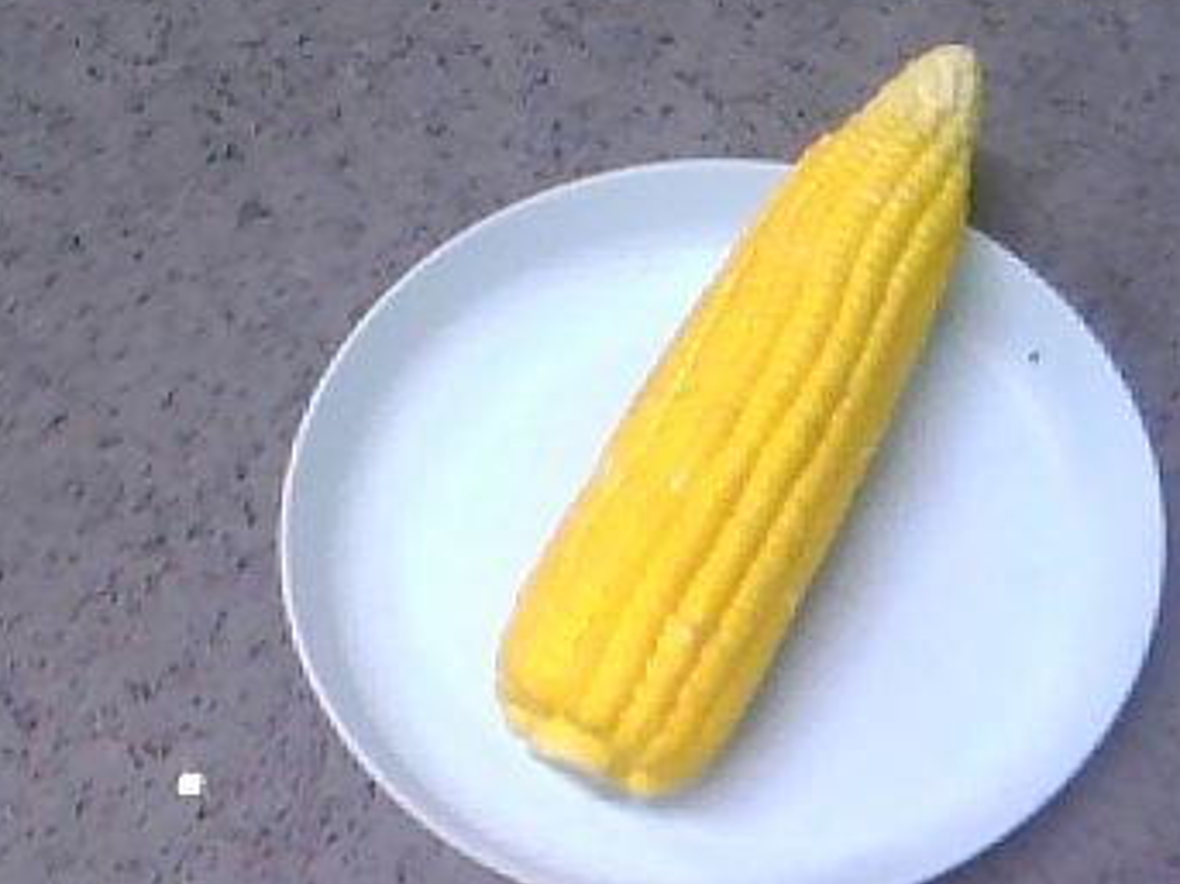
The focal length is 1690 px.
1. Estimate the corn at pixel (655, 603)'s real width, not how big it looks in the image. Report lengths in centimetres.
Around 4.6 centimetres across.
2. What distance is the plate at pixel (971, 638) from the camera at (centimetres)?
36.1 centimetres, roughly.
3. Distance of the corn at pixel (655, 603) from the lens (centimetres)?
Its depth is about 31.8 centimetres.
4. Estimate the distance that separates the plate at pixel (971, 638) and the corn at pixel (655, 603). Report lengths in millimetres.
Close to 82 millimetres.
